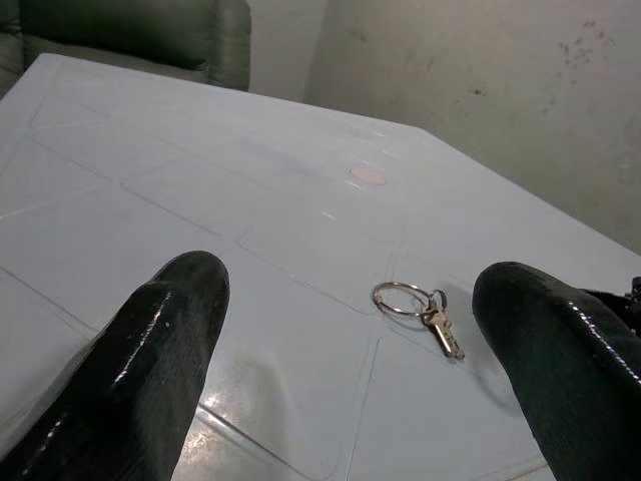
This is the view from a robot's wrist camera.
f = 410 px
- Between the spot at [253, 415] and the spot at [341, 333], how much farther out is the latter?
1: 41 mm
2: 158 mm
3: 64 mm
4: 101 mm
- 3
- Identify the one closer to the camera: the spot at [92, 127] or the spot at [204, 206].
1: the spot at [204, 206]
2: the spot at [92, 127]
- 1
- Depth to the spot at [153, 227], please.
1: 543 mm
2: 2130 mm
3: 274 mm
4: 1076 mm
- 3
- How far is the spot at [204, 206] located from the spot at [415, 223]?
1: 352 mm
2: 78 mm
3: 213 mm
4: 129 mm
- 3
- The spot at [415, 223] is how far from the camera?
1: 423 mm
2: 66 mm
3: 228 mm
4: 123 mm
- 1
- Give me the range from the camera to the spot at [307, 177].
1: 452 mm
2: 1496 mm
3: 822 mm
- 1
